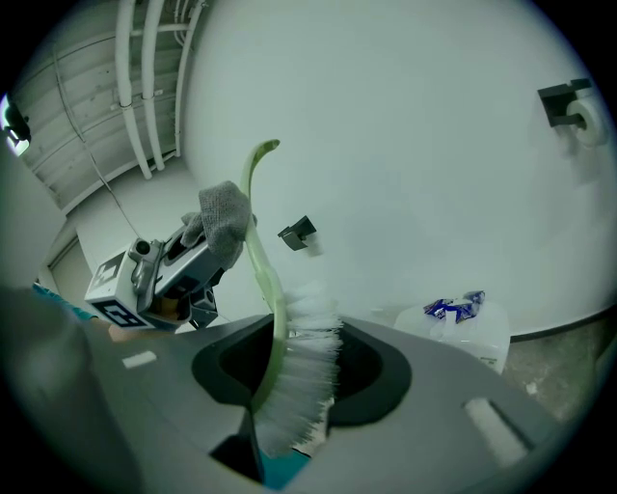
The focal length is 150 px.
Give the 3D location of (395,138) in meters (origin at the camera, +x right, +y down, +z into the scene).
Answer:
(0.261, -0.302, 0.323)

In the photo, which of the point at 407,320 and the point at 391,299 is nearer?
the point at 407,320

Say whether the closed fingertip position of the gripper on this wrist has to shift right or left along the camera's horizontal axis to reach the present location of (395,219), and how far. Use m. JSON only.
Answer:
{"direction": "right", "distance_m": 0.331}

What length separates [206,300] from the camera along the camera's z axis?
166mm

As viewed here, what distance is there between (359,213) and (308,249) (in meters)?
0.41

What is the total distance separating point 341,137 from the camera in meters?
0.41

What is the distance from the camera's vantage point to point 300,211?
73.3 cm

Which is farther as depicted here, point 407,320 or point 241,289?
point 241,289

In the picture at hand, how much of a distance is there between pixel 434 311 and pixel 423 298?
293 mm

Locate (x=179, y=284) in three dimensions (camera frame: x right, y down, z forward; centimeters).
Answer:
(-12.0, 3.9, 11.3)

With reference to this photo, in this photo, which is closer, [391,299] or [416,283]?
[416,283]

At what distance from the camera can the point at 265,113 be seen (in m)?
0.50

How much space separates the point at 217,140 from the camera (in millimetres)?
784

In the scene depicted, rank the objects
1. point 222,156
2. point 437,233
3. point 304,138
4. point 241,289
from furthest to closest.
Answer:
point 241,289, point 222,156, point 304,138, point 437,233

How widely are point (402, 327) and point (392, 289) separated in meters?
0.27

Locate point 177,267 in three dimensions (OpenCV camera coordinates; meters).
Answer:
(-0.120, 0.023, 0.112)

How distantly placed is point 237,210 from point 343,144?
0.47 meters

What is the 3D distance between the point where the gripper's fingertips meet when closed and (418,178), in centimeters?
48.9

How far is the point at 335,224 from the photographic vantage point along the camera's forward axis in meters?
0.65

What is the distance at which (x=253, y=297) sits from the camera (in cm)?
156.5

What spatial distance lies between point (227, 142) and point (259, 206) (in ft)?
1.56

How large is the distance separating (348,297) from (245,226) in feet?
3.10

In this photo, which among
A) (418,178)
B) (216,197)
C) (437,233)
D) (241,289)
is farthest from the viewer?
(241,289)

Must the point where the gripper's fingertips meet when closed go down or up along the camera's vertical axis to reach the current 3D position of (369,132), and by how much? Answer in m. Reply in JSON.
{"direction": "up", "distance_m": 0.389}

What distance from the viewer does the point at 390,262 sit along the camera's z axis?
575 mm

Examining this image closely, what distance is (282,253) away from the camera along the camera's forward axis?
108.9 centimetres

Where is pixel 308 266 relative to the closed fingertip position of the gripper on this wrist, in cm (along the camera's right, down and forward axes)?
(3.1, 10.3, 88.4)
